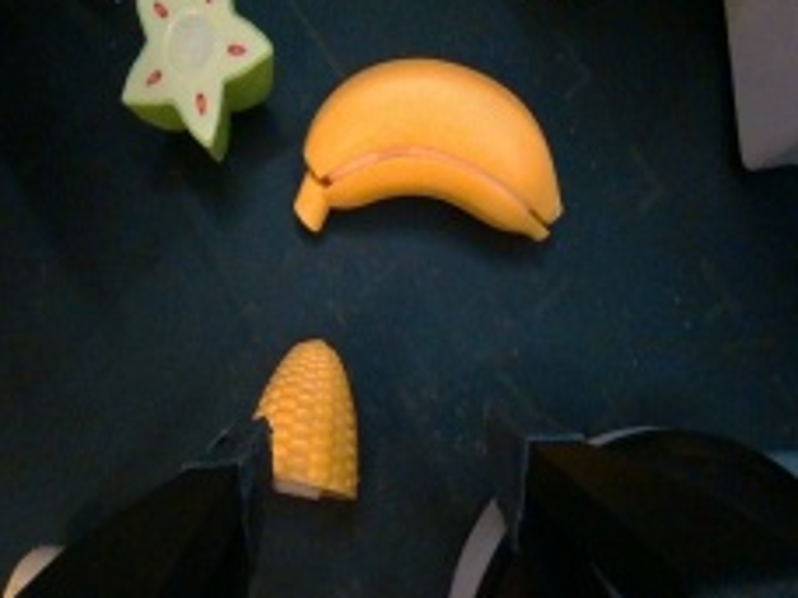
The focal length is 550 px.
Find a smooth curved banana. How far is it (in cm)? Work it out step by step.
Location: (439, 131)
Edges: (305, 141), (546, 153)
Apparent size = sqrt((546 - 305)^2 + (153 - 141)^2) = 241 px
Physical size: about 8.2 cm
Depth = focal length * physical size / apparent size = 550 * 8.2 / 241 = 18.7 cm
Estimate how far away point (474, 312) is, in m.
0.204
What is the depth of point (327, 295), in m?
0.206
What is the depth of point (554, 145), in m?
0.207
